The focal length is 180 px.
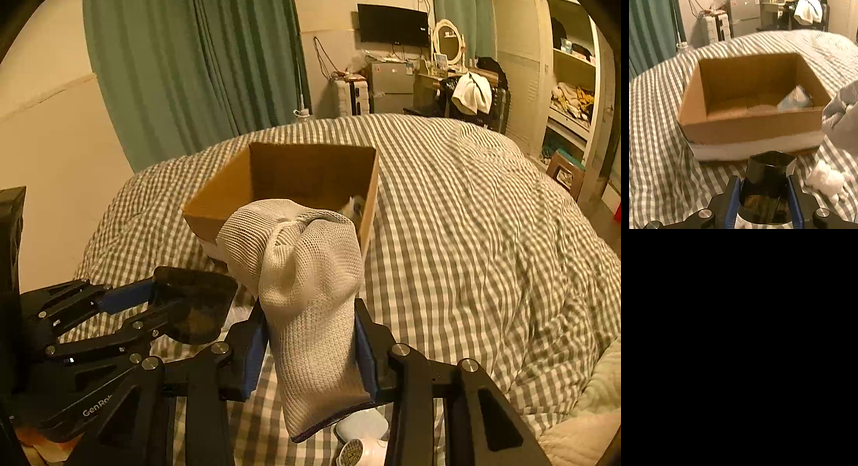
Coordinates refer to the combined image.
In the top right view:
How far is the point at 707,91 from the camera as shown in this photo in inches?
15.37

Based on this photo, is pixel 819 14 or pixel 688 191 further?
pixel 819 14

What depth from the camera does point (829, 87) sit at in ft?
1.447

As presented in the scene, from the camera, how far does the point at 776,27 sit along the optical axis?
1838 mm

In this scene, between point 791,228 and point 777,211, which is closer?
point 777,211

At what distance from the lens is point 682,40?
220.6 cm

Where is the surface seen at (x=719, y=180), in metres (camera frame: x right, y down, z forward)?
(-0.040, 0.105, 0.264)

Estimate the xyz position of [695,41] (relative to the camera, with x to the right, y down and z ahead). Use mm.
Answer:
(-691, -1031, 2258)

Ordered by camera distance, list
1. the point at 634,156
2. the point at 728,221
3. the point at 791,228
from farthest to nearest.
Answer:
the point at 634,156 → the point at 791,228 → the point at 728,221

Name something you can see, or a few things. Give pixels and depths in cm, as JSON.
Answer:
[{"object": "dark glossy cup", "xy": [767, 183], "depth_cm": 10.3}, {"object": "open cardboard box", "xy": [752, 126], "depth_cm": 22.8}, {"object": "small white plush toy", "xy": [827, 180], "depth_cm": 23.8}]

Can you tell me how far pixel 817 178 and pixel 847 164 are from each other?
0.078m

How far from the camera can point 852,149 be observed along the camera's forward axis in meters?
0.120

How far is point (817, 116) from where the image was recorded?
23.0 cm

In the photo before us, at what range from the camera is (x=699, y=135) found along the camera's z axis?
23.0cm

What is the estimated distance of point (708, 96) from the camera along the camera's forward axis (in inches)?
15.59

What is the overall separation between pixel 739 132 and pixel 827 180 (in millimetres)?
158

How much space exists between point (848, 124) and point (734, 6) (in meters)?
2.189

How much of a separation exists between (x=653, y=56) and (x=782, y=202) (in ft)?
8.336
